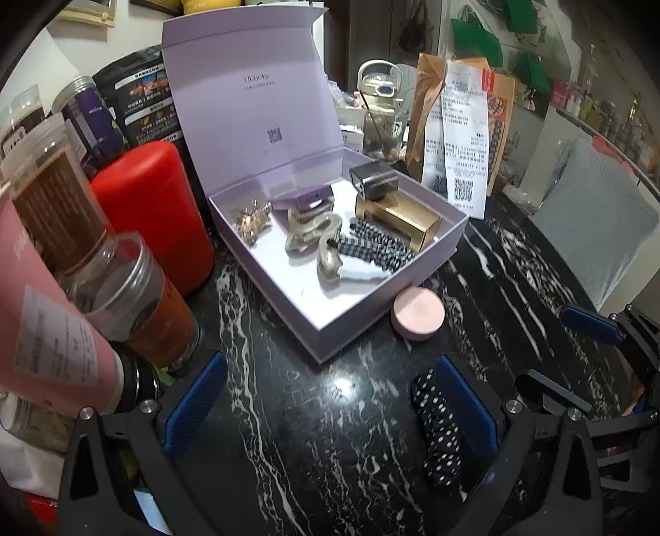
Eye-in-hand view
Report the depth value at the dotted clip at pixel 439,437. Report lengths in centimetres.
15.3 cm.
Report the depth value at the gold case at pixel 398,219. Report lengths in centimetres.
27.3 cm.
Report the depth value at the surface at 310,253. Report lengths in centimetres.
28.4 cm.
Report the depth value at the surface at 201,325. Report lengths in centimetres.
22.9 cm.
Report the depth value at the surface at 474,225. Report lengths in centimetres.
33.2 cm.
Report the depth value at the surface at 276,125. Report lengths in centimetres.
28.3 cm.
